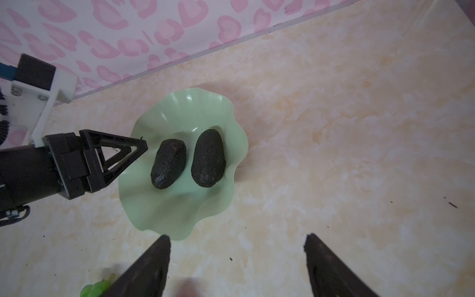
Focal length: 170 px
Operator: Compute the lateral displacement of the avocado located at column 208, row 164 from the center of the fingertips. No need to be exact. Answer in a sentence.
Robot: The side offset from the fingertips to the avocado located at column 208, row 164 works out to 4 cm left.
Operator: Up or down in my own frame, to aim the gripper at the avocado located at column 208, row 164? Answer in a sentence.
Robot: In the gripper's frame, pointing straight at the avocado located at column 208, row 164 requires the gripper to move down.
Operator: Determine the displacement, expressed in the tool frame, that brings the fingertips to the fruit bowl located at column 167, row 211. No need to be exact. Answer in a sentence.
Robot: The hand-frame displacement from the fingertips to the fruit bowl located at column 167, row 211 is 10 cm left, 11 cm down and 13 cm forward.
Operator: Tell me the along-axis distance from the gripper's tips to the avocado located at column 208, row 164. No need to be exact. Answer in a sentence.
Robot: Ignoring sideways offset, the avocado located at column 208, row 164 is ahead of the fingertips along the tool axis by 16 cm.
